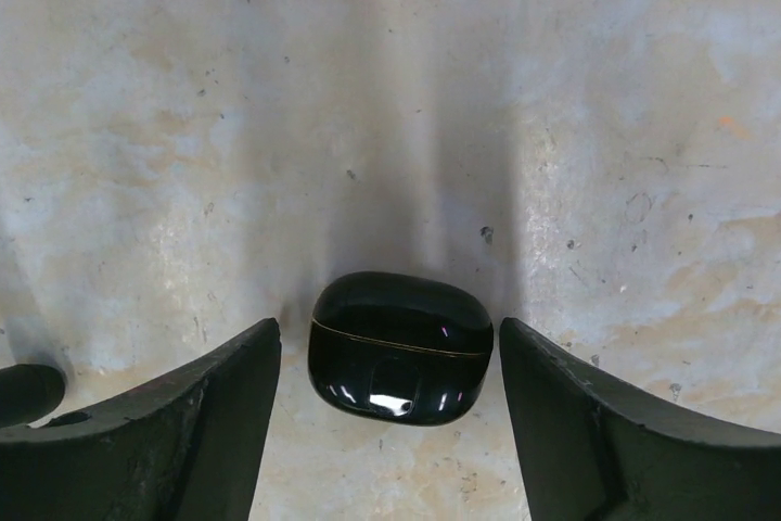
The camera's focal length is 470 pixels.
Q: How far is the glossy black charging case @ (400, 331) from the end of the gripper fingers?
A: 0.8 inches
